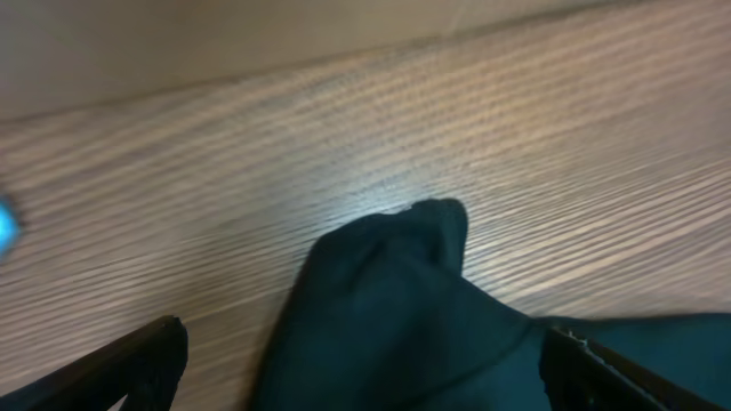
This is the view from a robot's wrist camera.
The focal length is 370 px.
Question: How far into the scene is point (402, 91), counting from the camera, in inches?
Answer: 8.7 inches

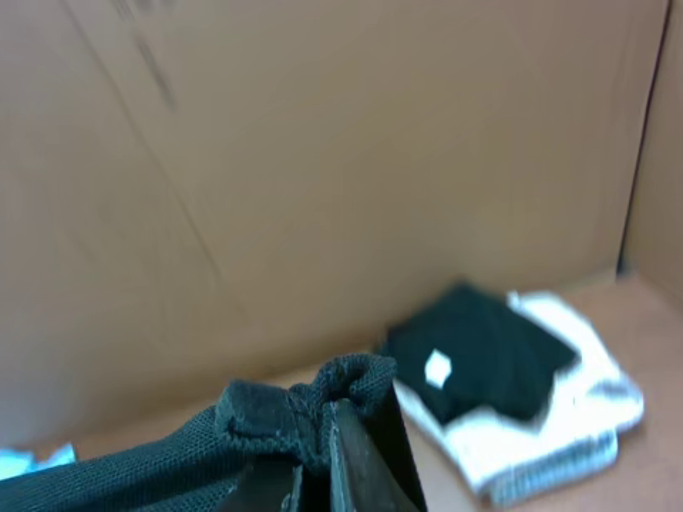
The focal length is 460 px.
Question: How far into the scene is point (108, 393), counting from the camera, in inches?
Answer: 30.6 inches

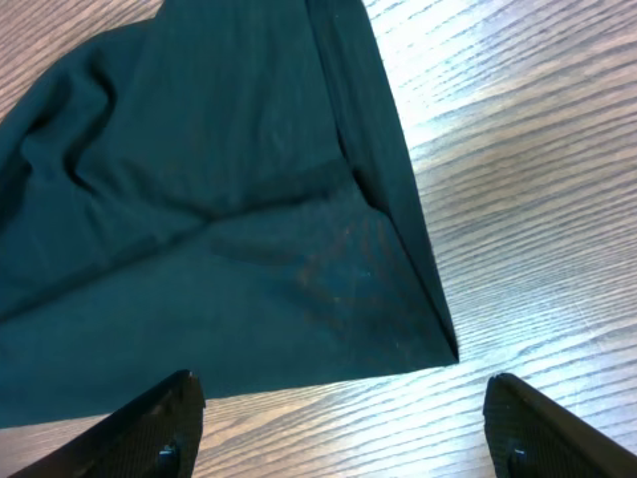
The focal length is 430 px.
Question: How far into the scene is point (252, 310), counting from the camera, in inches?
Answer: 12.8 inches

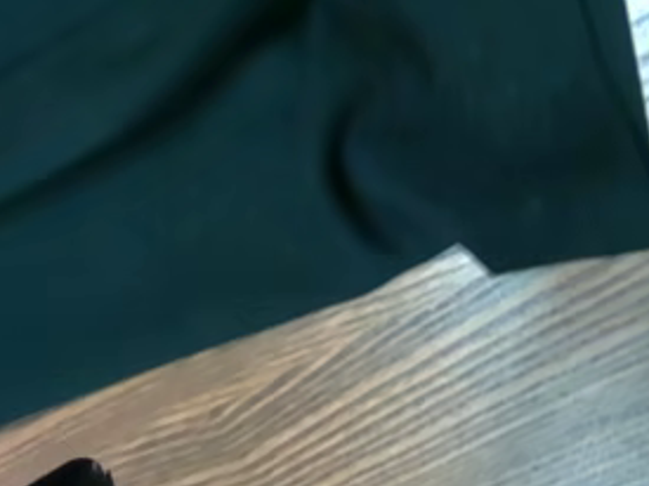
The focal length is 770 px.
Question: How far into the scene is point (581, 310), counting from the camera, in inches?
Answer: 8.3 inches

